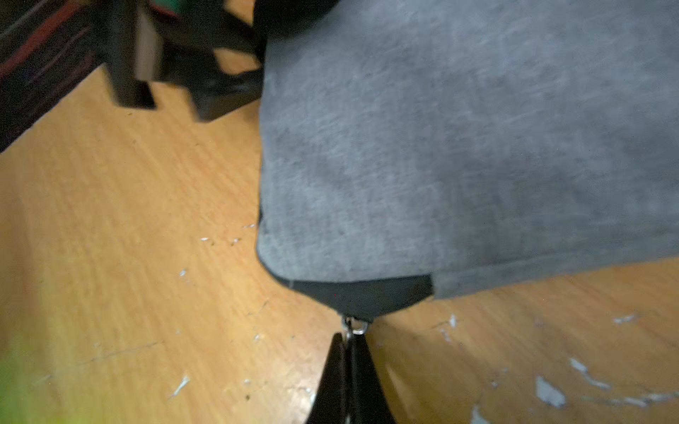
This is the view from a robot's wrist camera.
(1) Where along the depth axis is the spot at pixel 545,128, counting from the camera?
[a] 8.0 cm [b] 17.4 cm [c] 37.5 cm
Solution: [a]
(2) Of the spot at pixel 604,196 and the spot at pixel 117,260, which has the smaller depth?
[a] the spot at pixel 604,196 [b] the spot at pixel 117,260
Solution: [a]
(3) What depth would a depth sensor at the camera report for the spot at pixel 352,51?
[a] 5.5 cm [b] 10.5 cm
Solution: [b]
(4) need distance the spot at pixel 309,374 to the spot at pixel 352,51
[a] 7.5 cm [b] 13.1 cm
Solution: [b]
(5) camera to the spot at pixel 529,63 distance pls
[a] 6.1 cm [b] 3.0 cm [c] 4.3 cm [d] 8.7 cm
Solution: [d]
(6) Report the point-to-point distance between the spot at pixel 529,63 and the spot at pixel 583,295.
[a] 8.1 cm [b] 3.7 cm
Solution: [a]
